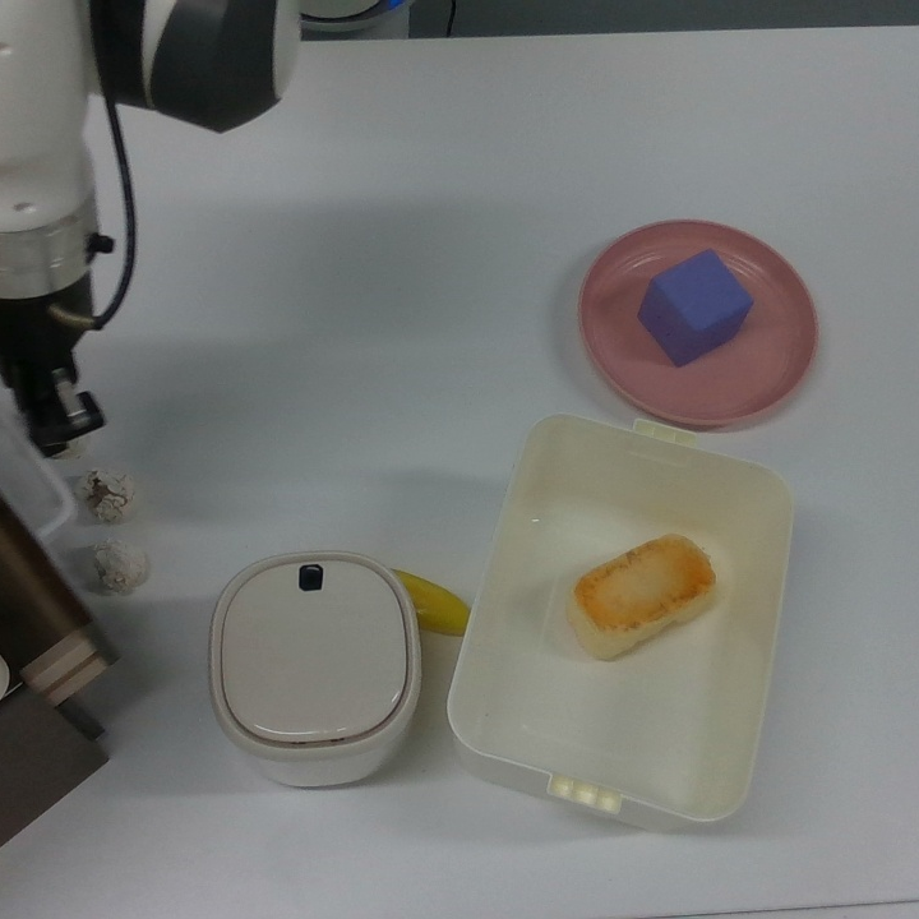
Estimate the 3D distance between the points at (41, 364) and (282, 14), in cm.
23.8
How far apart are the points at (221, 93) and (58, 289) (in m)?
0.140
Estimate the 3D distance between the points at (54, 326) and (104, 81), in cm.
13.4
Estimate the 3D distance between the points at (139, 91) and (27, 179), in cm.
8.1
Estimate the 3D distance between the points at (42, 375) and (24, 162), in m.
0.159
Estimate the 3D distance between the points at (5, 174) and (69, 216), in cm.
4.4
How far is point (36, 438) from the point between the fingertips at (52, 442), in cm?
1.6
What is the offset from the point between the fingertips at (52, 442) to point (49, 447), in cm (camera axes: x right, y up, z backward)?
0.4, -0.4, 2.0
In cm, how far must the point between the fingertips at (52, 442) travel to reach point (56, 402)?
5.0
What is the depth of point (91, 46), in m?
0.556
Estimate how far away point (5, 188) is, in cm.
53.5
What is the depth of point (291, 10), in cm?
56.7
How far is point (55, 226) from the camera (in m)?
0.563
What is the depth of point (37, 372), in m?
0.655
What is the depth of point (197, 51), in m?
0.550
